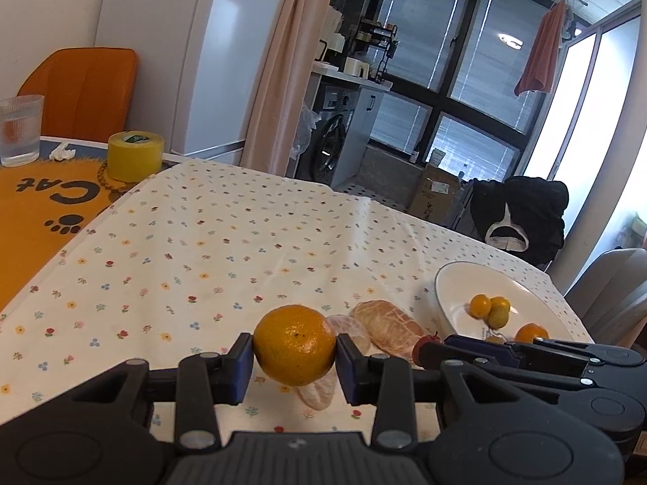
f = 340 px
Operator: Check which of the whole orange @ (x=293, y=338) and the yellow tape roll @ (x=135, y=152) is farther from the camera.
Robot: the yellow tape roll
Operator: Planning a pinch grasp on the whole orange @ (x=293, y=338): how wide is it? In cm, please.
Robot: approximately 3.5 cm
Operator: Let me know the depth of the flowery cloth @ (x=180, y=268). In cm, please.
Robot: approximately 28.1 cm
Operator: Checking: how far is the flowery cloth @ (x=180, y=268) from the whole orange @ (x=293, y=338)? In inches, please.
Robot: approximately 6.9 in
